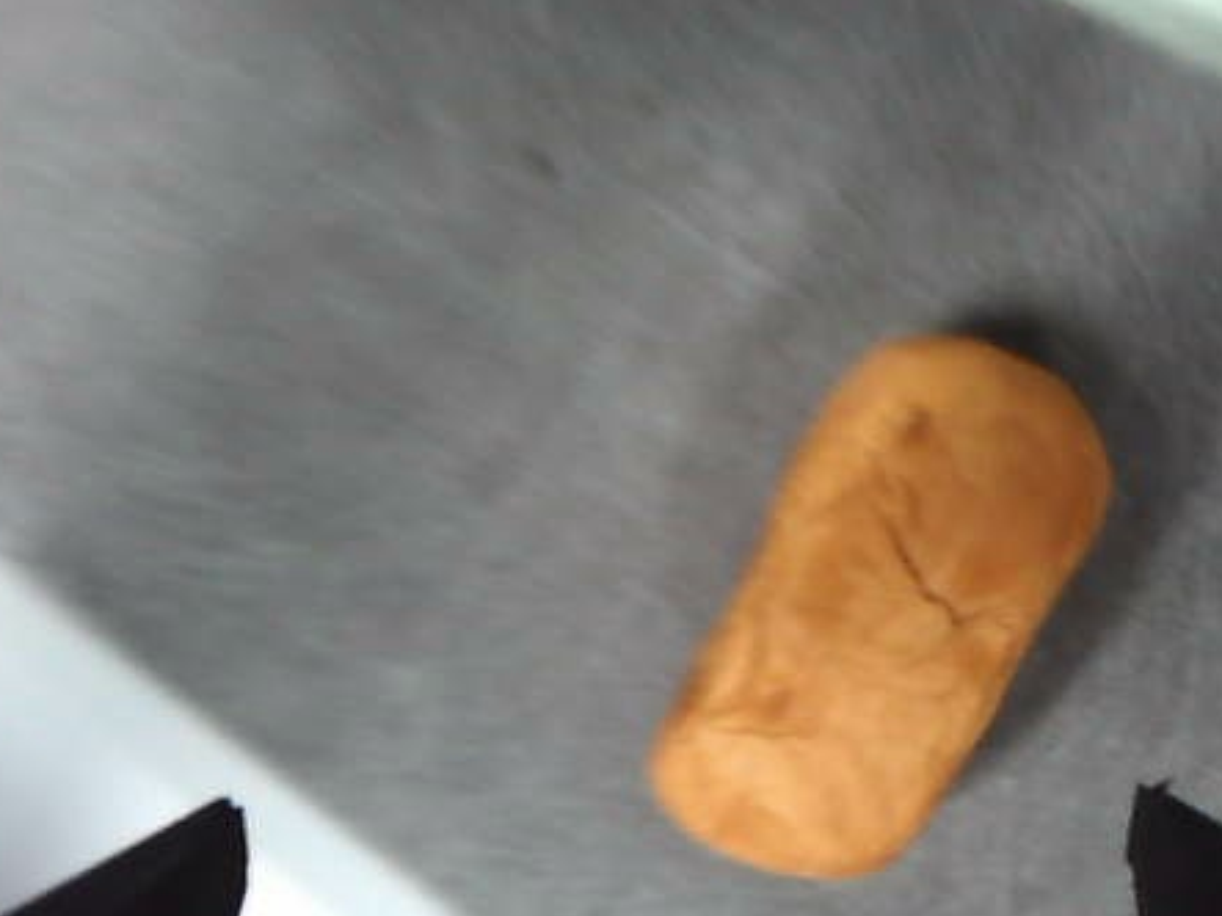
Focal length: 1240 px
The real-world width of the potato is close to 4.3 centimeters.
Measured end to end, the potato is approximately 8.9 centimeters.
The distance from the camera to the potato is 18.1 centimeters.
